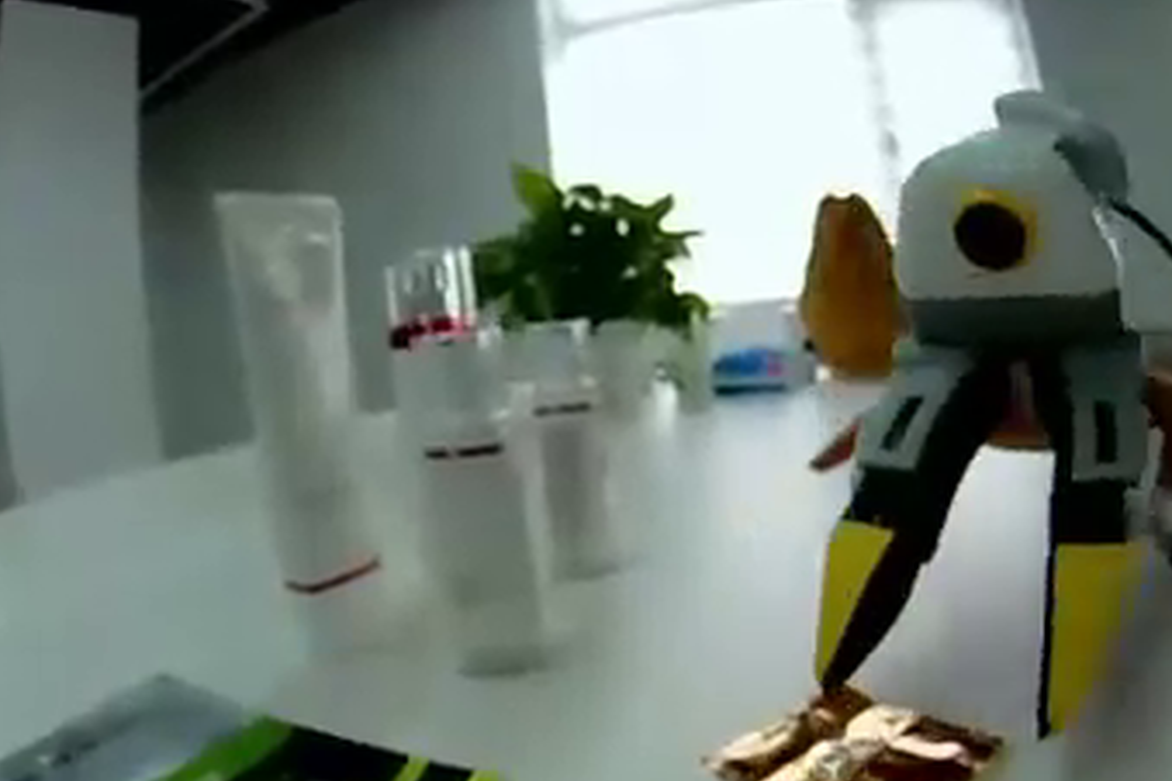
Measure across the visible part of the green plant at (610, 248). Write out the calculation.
Actual size ≈ 29.9 cm
Edges: (489, 242), (686, 253)
Size in pixels = √((686 - 489)² + (253 - 242)²) = 197 px
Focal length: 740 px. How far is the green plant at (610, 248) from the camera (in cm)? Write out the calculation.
Depth = focal length · actual size / size in pixels = 740 · 29.9 / 197 = 112.3 cm
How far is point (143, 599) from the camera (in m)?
0.378
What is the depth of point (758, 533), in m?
0.395
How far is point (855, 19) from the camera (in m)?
2.012
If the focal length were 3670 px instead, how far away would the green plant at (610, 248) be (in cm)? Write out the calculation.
Depth = focal length · actual size / size in pixels = 3670 · 29.9 / 197 = 557.0 cm
